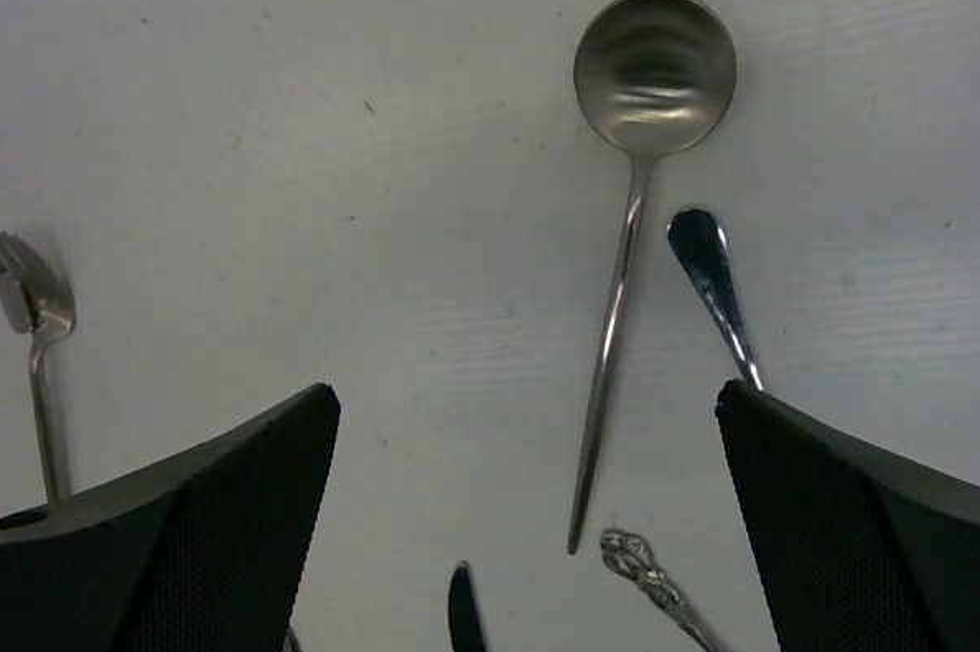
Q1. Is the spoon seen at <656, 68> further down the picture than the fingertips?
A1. no

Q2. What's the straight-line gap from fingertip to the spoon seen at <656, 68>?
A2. 10.4 cm

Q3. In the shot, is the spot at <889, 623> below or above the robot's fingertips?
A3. below

